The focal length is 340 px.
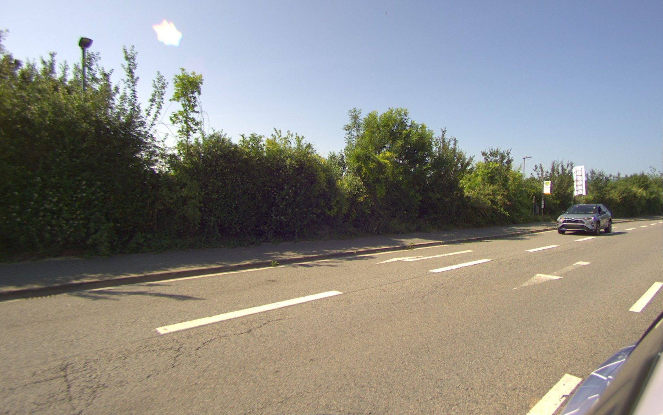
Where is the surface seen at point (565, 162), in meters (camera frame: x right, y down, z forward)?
(23.77, -3.95, 34.17)

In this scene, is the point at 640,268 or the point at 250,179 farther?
the point at 250,179

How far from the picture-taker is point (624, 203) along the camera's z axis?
1761 inches

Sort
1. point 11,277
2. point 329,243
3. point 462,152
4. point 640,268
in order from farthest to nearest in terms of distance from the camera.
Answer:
1. point 462,152
2. point 329,243
3. point 640,268
4. point 11,277

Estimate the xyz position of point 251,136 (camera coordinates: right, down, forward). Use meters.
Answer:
(-2.52, -2.14, 11.38)

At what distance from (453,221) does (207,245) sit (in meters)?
14.7

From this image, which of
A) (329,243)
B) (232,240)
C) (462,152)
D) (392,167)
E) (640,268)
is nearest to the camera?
(640,268)

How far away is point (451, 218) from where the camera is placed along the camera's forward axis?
19.7 metres

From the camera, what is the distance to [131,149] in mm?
9050

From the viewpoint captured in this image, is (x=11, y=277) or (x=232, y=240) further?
(x=232, y=240)

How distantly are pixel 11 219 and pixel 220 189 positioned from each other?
4819 millimetres

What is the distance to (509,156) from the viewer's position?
24.7m

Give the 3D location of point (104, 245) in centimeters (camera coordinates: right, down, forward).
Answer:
(-518, 95, 799)

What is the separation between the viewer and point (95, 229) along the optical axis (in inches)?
328

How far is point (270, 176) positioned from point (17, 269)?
269 inches

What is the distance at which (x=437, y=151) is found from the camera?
1864 cm

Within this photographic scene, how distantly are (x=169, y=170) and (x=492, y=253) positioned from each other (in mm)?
10069

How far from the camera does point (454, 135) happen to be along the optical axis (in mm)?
19515

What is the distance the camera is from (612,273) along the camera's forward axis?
25.0ft

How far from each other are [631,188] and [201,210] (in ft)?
180

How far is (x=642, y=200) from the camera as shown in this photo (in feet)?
160

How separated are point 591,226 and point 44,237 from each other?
22.9 meters

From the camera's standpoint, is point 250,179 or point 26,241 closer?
point 26,241
